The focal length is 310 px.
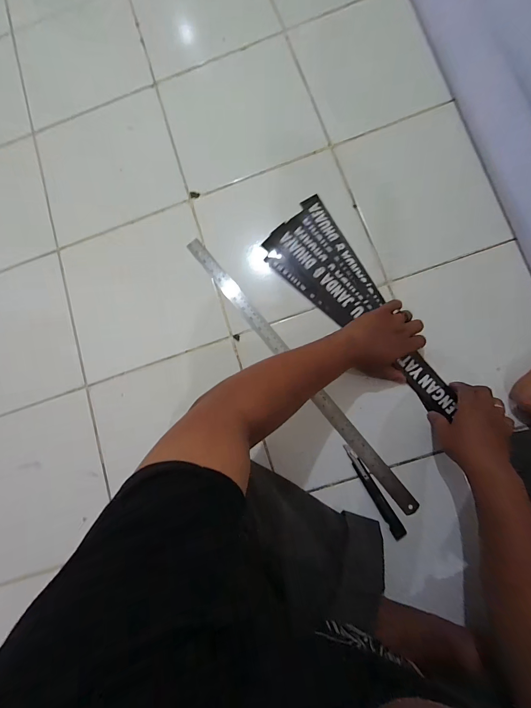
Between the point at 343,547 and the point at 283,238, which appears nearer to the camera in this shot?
the point at 343,547

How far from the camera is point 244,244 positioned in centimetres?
60.2

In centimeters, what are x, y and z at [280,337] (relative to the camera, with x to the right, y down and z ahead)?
(2.9, -3.2, 58.1)

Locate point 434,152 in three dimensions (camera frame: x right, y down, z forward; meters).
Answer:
(0.314, -0.375, 0.577)

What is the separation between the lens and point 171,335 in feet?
1.991

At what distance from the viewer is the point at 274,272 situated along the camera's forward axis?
58.5cm

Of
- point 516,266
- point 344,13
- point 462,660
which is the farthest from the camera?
point 344,13

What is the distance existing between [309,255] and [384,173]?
0.781 feet

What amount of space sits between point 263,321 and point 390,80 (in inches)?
21.10

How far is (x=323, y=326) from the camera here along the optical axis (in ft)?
1.857

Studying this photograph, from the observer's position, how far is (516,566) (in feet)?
1.195

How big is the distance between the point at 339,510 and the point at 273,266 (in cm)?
44.2

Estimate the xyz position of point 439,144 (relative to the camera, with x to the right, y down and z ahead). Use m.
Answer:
(0.320, -0.385, 0.572)

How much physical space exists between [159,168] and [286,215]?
0.970ft

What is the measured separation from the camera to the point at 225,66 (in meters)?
0.685

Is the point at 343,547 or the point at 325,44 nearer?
the point at 343,547

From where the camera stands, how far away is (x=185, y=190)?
0.643m

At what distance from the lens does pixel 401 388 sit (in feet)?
1.741

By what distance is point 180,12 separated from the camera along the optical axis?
34.48 inches

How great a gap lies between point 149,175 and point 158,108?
150mm

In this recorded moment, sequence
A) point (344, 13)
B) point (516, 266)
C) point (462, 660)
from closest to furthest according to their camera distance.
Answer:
point (462, 660) < point (516, 266) < point (344, 13)

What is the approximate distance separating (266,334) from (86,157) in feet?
1.791

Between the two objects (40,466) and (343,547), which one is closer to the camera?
(343,547)
